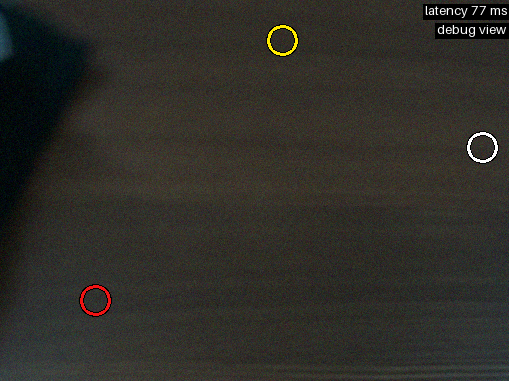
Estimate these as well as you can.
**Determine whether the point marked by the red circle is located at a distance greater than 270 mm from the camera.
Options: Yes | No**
Yes

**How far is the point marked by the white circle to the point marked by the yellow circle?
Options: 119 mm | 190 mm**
190 mm

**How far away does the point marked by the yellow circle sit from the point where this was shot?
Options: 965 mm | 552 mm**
552 mm

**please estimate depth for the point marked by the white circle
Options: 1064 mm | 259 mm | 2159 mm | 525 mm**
525 mm

